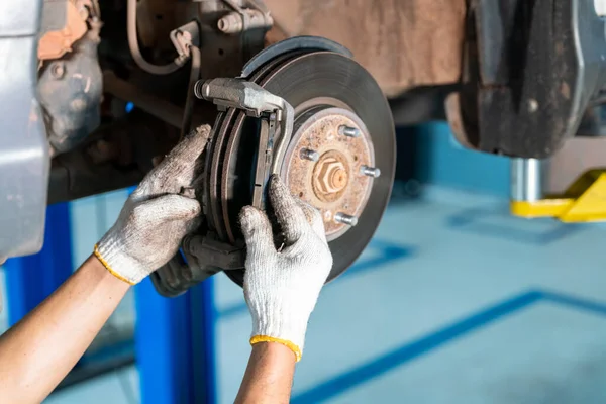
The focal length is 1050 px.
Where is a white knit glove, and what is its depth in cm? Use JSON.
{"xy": [283, 269], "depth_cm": 120.1}
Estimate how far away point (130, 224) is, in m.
1.280
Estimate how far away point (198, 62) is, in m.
1.348
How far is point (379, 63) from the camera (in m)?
1.627
